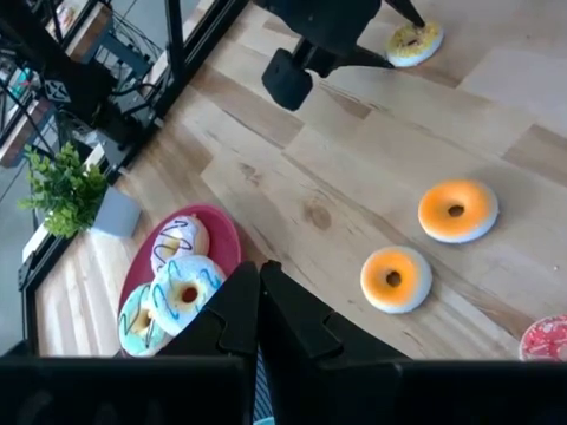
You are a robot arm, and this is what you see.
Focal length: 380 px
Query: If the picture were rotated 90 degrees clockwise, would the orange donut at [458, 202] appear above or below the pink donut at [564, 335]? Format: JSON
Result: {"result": "above"}
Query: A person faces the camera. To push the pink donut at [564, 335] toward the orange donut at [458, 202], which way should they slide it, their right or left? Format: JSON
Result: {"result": "right"}
